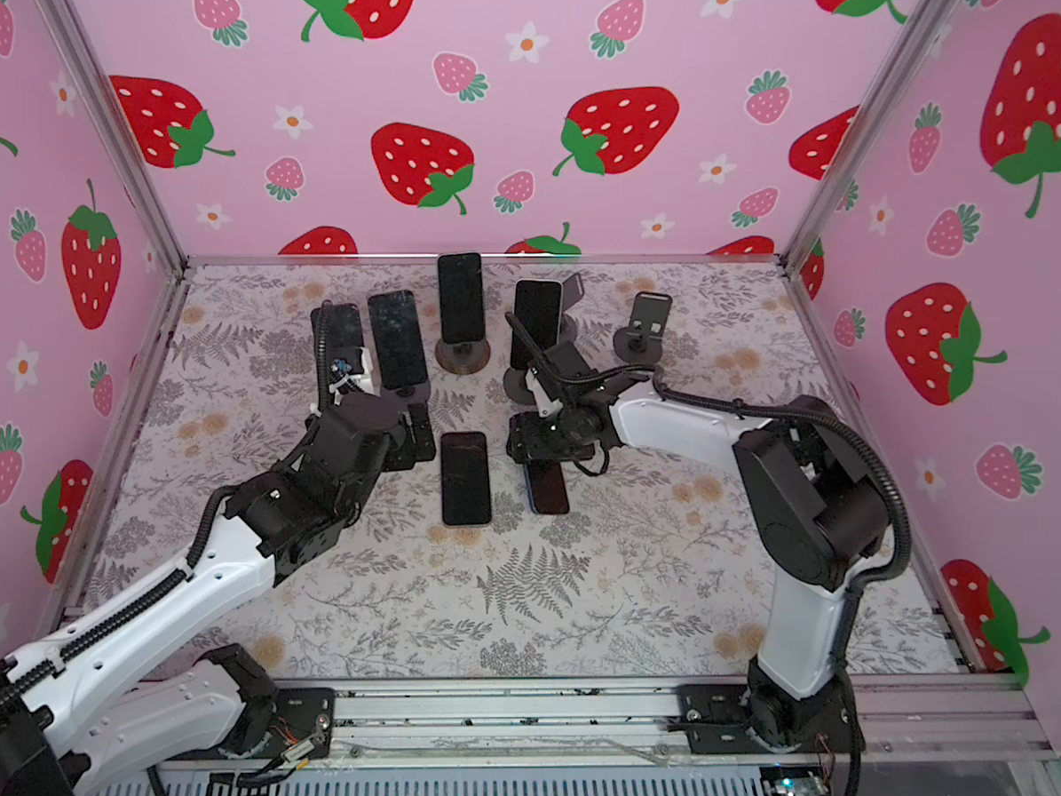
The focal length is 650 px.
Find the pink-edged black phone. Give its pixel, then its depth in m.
(466, 486), 0.936 m
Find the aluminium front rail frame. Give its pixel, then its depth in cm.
(656, 721), 77.0 cm
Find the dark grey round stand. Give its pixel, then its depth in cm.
(640, 341), 109.5 cm
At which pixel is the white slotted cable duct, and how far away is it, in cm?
(737, 792), 71.7 cm
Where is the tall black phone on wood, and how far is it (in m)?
(462, 306), 1.008 m
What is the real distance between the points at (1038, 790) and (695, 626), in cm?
37.6
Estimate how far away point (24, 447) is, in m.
0.830
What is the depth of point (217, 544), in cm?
51.8
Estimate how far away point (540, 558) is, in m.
0.883
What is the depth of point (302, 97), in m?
1.010
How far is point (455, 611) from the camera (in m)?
0.839
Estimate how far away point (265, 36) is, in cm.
94.1
